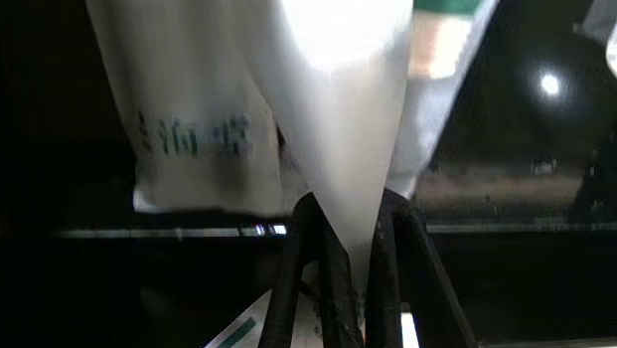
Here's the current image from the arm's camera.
the printed white packet near (180, 73) distance from viewpoint (centimetres) ... 12.6
the long translucent white packet near (319, 73) distance from viewpoint (centimetres) ... 9.8
the surface at (168, 181) distance from viewpoint (centimetres) ... 14.2
the surface at (117, 23) distance from viewpoint (centimetres) ... 12.3
the surface at (219, 230) distance from viewpoint (centimetres) ... 17.5
